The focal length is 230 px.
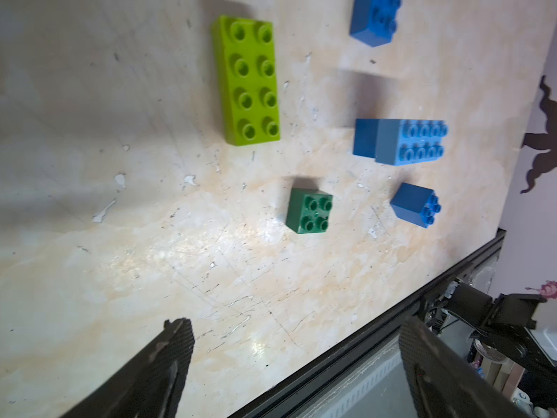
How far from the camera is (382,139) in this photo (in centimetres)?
17.3

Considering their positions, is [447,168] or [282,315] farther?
[447,168]

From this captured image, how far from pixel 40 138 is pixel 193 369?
17.6 centimetres

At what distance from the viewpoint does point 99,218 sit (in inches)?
5.31

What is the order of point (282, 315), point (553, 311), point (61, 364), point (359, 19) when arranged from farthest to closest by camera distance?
point (553, 311), point (282, 315), point (359, 19), point (61, 364)

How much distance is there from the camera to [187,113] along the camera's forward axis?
142 mm

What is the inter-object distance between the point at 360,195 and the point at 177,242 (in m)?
0.179

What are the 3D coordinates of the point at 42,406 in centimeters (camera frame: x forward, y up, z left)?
(14.8, -10.7, 13.6)

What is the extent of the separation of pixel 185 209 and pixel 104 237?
0.044 metres

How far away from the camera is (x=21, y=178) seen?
0.379 ft

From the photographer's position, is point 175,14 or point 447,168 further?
point 447,168

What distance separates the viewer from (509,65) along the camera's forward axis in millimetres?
355

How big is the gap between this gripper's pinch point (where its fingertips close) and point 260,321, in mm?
134

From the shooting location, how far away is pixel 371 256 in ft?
0.939

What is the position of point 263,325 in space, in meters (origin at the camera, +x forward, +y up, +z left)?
(0.222, -0.101, 0.013)

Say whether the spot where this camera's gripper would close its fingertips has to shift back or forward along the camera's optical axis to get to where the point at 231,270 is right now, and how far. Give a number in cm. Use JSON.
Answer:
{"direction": "forward", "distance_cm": 9.1}

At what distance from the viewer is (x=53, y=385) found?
148mm

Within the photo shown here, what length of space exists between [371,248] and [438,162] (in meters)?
0.156

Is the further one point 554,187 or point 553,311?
point 554,187

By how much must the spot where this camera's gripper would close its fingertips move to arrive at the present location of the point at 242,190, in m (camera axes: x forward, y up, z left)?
(0.076, 0.060, 0.032)

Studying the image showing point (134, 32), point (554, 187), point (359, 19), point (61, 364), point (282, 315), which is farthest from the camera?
point (554, 187)

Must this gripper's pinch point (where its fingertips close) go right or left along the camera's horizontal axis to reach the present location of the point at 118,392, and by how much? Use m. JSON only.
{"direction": "left", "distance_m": 0.048}

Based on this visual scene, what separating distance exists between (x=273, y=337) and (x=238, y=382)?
47 millimetres

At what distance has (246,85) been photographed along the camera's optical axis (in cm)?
13.5

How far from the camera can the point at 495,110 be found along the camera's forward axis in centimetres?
36.9

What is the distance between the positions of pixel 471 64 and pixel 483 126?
0.386ft

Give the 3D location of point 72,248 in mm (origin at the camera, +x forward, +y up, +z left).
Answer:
(133, -20, 109)
